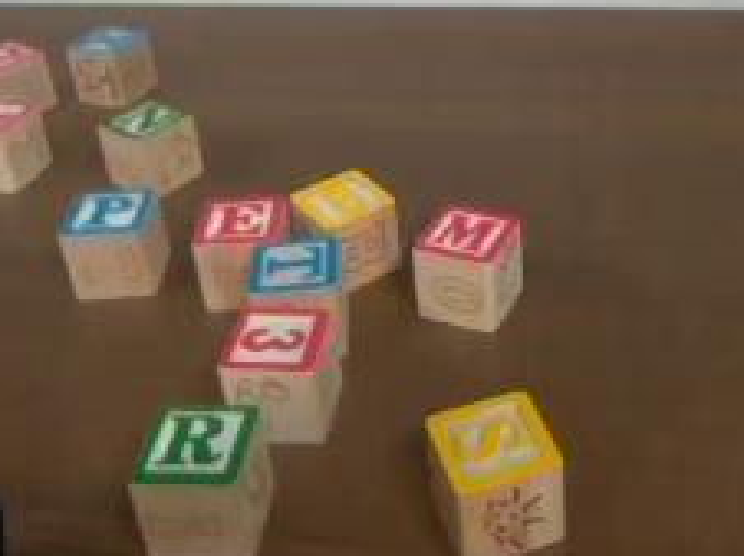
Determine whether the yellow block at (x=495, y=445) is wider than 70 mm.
no
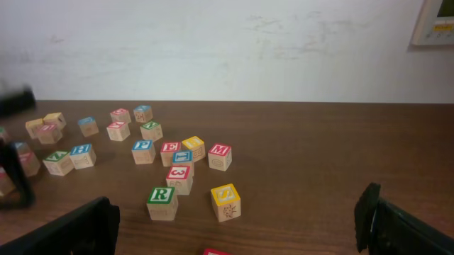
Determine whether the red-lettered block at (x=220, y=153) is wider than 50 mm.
no
